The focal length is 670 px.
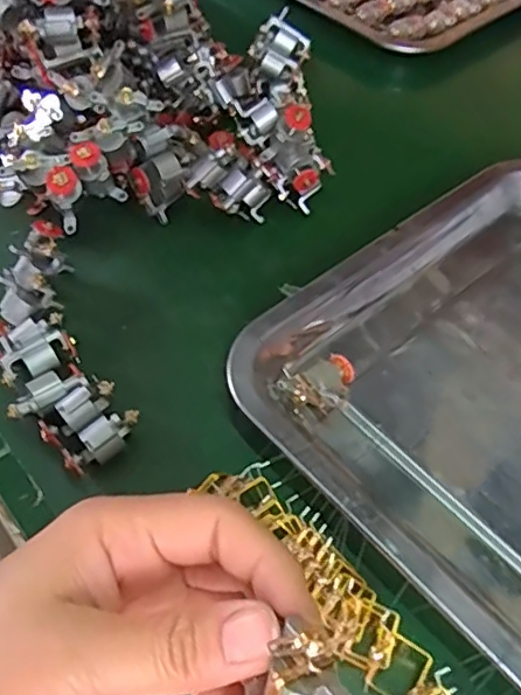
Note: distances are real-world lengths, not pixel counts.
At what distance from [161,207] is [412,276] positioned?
143 mm

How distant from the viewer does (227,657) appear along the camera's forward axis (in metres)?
0.168

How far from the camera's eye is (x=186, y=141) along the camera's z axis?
38.2 centimetres

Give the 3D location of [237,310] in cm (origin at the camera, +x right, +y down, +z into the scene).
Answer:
(-1.2, -2.0, 35.6)

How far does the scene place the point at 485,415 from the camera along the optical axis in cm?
31.8

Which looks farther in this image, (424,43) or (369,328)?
(424,43)

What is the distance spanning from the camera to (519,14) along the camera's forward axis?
0.570 metres

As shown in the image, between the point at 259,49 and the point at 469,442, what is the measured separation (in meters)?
0.266

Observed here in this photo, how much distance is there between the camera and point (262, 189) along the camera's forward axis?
1.234 feet

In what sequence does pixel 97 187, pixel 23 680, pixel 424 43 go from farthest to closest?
pixel 424 43 → pixel 97 187 → pixel 23 680

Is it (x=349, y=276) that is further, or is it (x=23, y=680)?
(x=349, y=276)

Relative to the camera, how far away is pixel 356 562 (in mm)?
254

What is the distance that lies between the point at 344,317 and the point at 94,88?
16.6cm

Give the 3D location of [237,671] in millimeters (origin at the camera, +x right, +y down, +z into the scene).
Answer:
(-6, 80, 168)

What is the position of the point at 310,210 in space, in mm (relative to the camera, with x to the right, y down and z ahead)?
(29, -82, 397)

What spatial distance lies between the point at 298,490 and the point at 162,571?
0.280ft

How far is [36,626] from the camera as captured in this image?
0.554 feet

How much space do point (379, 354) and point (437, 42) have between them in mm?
297

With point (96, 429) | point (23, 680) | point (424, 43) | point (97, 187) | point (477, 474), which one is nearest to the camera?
point (23, 680)

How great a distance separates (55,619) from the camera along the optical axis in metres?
0.170

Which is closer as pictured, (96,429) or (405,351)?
(96,429)

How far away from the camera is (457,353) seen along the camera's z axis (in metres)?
0.338

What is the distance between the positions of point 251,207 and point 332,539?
7.81 inches
